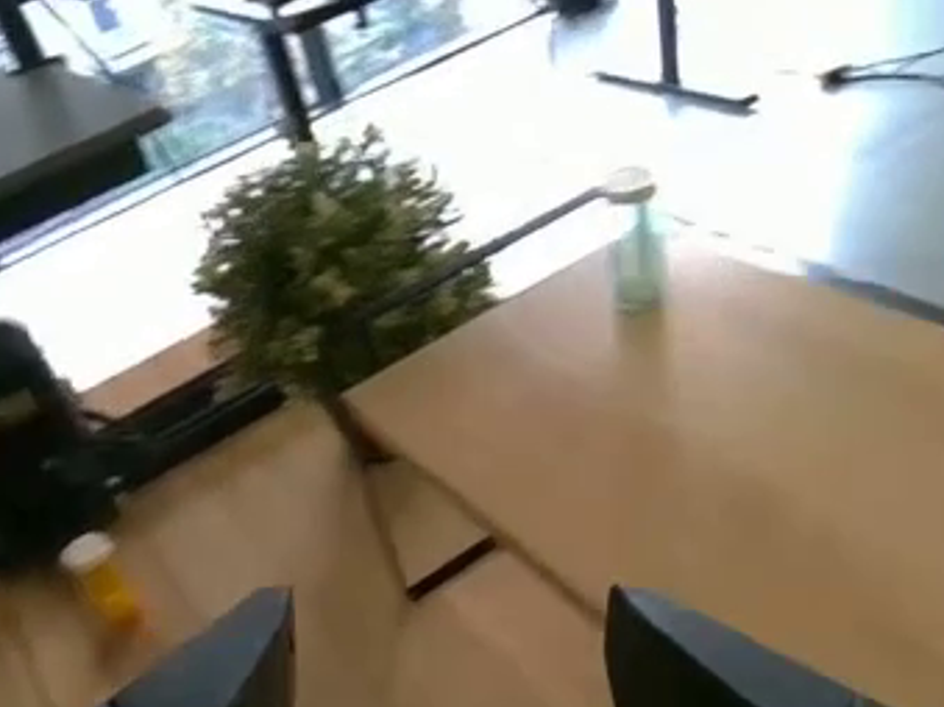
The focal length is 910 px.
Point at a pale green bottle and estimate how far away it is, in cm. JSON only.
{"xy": [630, 190], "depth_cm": 39.3}
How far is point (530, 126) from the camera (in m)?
3.227
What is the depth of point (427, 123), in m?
3.465
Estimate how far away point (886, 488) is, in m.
0.309
